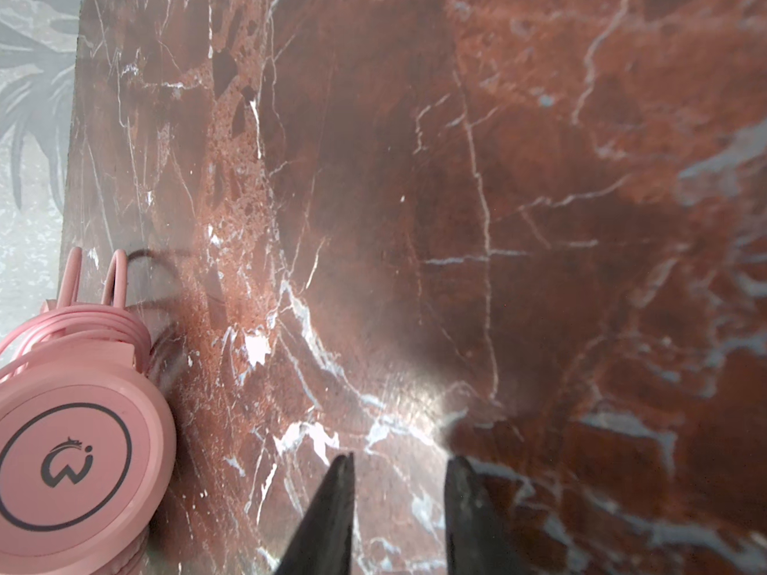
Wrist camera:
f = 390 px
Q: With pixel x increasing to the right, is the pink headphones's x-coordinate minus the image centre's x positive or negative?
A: negative
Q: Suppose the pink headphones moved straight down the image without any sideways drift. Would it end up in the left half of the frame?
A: yes
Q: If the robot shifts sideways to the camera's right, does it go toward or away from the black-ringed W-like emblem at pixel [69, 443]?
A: away from
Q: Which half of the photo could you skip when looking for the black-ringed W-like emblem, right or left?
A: right
